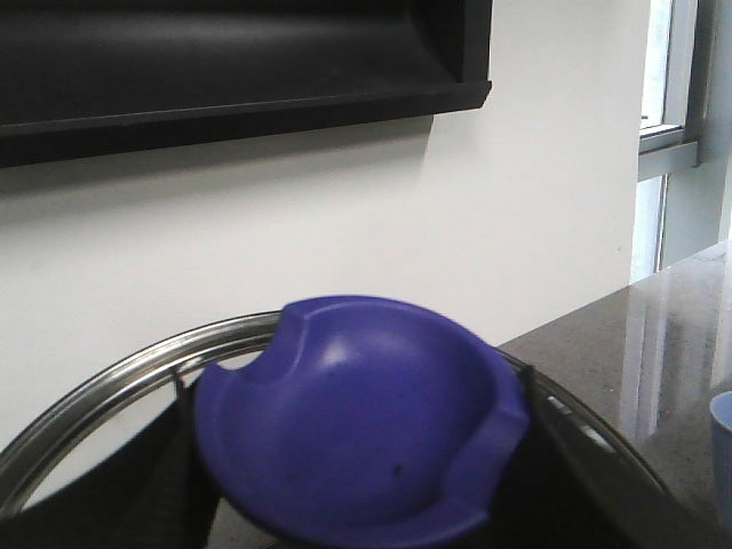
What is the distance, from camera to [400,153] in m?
0.536

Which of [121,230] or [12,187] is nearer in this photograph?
[12,187]

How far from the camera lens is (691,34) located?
1353 mm

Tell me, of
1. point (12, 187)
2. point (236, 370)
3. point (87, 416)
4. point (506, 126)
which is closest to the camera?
point (236, 370)

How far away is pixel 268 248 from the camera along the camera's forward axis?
18.82 inches

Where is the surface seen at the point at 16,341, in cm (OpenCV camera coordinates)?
(-23.7, 6.1, 38.6)

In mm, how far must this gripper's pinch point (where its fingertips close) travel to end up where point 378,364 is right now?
10

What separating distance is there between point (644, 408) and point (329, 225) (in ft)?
1.176

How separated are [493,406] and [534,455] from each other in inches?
0.45

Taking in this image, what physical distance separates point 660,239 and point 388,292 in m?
1.271

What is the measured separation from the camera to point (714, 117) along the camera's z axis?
1.406 m

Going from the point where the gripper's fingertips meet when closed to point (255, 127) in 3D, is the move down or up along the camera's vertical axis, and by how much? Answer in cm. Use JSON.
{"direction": "up", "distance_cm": 11.7}

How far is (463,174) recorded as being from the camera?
58.9cm

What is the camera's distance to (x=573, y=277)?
29.39 inches

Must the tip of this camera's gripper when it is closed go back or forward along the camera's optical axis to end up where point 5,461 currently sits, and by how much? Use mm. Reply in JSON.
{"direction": "forward", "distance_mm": 27}

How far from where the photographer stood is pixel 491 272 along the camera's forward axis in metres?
0.651

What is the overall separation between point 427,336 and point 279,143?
368mm

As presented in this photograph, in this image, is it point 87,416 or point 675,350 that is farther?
point 675,350

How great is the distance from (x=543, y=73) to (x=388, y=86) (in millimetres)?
256

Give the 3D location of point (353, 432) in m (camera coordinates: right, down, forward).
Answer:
(-0.002, 0.034, 0.105)

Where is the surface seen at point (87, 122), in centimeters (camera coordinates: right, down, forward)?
(-15.6, -7.2, 31.9)

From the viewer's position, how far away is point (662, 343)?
0.672 meters

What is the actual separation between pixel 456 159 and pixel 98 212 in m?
0.340

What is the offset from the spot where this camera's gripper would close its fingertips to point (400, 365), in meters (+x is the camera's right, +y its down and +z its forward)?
(0.008, -0.009, 0.001)

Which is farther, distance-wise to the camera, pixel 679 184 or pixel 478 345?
pixel 679 184

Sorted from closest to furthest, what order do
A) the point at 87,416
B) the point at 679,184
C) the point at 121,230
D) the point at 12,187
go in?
the point at 87,416 → the point at 12,187 → the point at 121,230 → the point at 679,184

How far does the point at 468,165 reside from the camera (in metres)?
0.589
